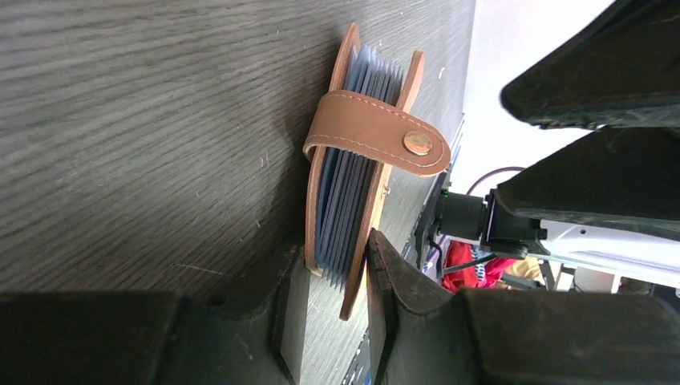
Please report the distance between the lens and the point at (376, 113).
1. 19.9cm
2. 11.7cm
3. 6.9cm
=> 2
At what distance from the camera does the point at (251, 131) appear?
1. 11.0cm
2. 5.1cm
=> 1
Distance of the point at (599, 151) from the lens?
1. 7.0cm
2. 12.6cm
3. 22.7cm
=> 2
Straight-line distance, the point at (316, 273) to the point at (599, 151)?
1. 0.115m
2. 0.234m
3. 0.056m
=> 1
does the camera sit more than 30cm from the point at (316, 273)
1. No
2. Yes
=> 1
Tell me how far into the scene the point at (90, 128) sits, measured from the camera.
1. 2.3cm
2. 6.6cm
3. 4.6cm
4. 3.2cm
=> 2
